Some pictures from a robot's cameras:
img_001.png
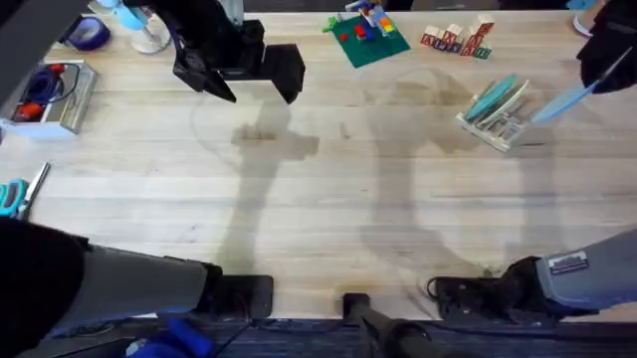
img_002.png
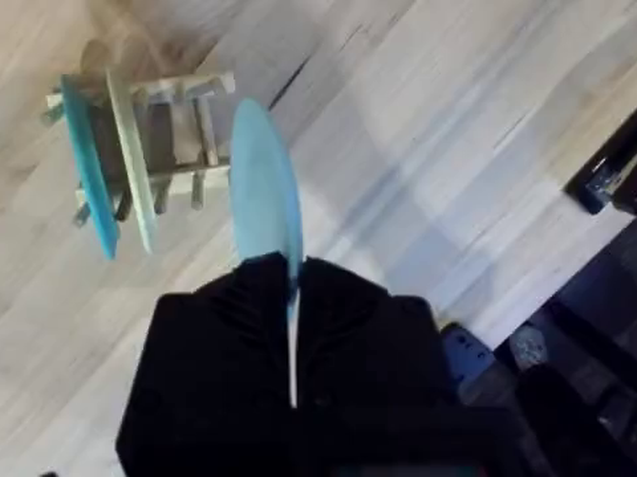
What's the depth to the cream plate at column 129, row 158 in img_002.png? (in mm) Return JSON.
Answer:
{"result_mm": 239}
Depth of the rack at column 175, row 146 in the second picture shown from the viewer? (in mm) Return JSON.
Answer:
{"result_mm": 358}
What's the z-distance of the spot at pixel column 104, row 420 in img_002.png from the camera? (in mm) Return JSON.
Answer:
{"result_mm": 441}
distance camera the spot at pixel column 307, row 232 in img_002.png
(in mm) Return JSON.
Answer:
{"result_mm": 414}
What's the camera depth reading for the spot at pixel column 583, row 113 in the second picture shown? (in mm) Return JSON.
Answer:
{"result_mm": 433}
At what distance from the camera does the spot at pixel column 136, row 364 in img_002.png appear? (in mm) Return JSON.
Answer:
{"result_mm": 426}
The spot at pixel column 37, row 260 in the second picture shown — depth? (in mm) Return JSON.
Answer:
{"result_mm": 366}
